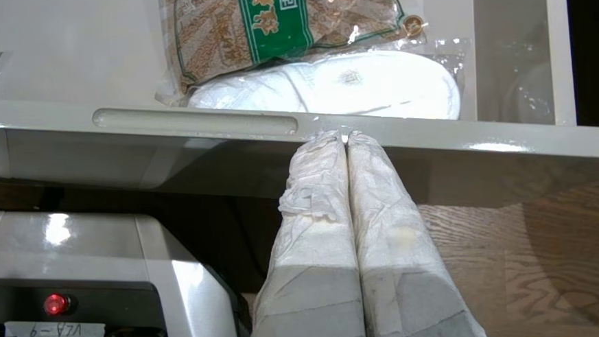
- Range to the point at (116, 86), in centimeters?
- 43.6 centimeters
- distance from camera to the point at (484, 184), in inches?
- 12.8 inches
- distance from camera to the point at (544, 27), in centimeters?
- 27.6 centimeters
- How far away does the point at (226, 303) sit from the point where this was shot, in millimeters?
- 552 millimeters
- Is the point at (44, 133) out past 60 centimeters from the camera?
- no
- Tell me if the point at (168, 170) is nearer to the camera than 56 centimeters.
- yes
